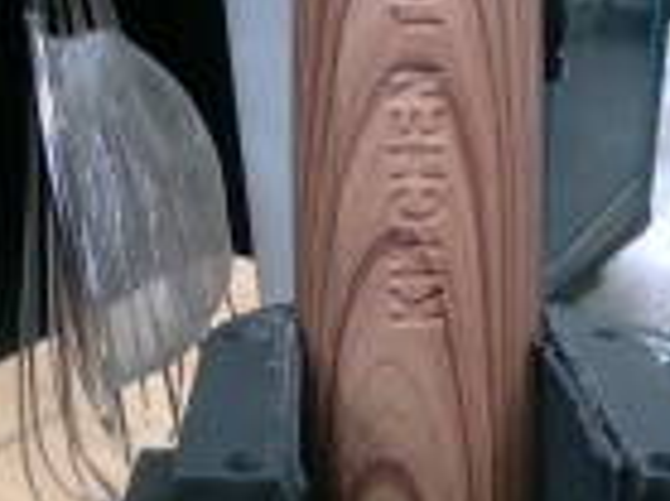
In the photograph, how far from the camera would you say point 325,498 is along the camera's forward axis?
3.66 inches

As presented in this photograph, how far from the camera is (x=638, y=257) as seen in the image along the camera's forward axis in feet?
7.220

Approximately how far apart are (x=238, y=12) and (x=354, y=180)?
10.3cm

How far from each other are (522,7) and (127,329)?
0.102 m

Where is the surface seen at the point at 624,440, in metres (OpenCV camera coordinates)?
(0.022, 0.014, 0.077)

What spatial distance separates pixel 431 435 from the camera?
3.59 inches

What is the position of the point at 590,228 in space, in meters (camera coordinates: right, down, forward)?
(0.492, -0.038, 2.024)

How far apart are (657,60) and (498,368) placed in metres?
2.129

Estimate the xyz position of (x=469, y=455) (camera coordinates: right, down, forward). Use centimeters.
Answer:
(1.2, 1.8, 9.1)

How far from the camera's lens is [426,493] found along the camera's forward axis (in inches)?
3.56

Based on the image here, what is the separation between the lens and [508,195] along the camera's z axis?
0.095 meters

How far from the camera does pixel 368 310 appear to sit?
9.3 cm

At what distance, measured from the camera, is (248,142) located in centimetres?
20.0

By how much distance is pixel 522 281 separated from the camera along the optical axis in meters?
0.096

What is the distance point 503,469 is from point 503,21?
4.0 cm

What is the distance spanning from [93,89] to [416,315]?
99 millimetres

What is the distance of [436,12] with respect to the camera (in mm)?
95

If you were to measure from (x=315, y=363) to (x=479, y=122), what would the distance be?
0.026 metres
